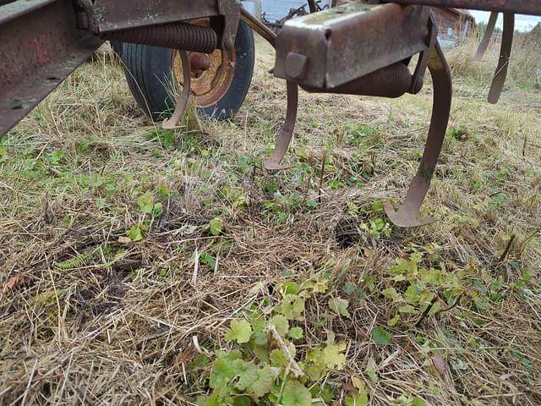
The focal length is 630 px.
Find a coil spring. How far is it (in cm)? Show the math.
Position in the image: (170, 36)
Edge pixels: (104, 34), (217, 39)
Size in pixels = sqrt((217 - 104)^2 + (39 - 34)^2) = 113 px
Actual size ≈ 33.0 cm
Distance = focal length * actual size / size in pixels = 630 * 33.0 / 113 = 184.0 cm
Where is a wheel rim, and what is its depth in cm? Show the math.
Position in the image: (210, 77)
Edge pixels: (180, 85), (235, 66)
Size in pixels = sqrt((235 - 180)^2 + (85 - 66)^2) = 58 px
Actual size ≈ 27.6 cm
Distance = focal length * actual size / size in pixels = 630 * 27.6 / 58 = 299.8 cm
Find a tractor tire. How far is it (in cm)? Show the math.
Position in the image: (206, 88)
Edge pixels: (127, 79), (250, 76)
Size in pixels = sqrt((250 - 127)^2 + (79 - 76)^2) = 123 px
Actual size ≈ 57.0 cm
Distance = focal length * actual size / size in pixels = 630 * 57.0 / 123 = 292.0 cm
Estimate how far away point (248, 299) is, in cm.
185.2
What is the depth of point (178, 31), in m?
1.83
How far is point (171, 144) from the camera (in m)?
2.62
